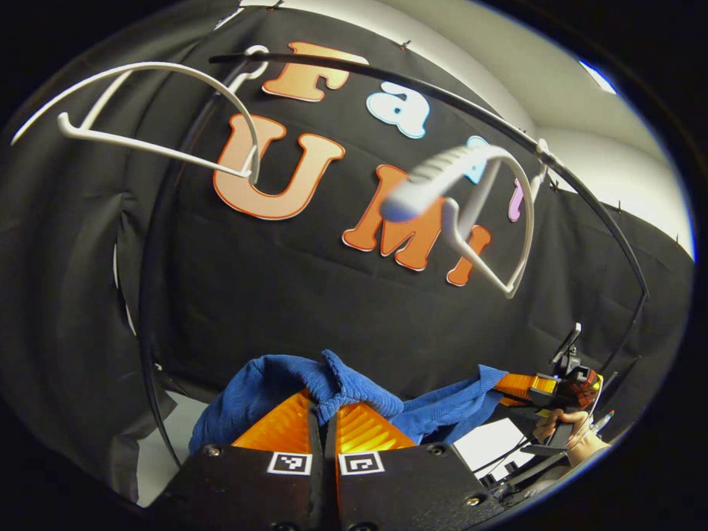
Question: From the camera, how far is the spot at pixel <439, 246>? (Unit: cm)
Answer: Somewhere near 81.3 cm.

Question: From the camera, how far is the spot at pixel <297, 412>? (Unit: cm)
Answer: Somewhere near 9.9 cm.

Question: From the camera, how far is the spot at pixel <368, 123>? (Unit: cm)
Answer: Somewhere near 60.7 cm.

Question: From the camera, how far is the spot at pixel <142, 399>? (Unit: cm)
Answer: Somewhere near 56.6 cm.

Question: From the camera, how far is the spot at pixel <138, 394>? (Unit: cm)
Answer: Somewhere near 54.7 cm.

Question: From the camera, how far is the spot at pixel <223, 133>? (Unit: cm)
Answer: Somewhere near 49.9 cm.

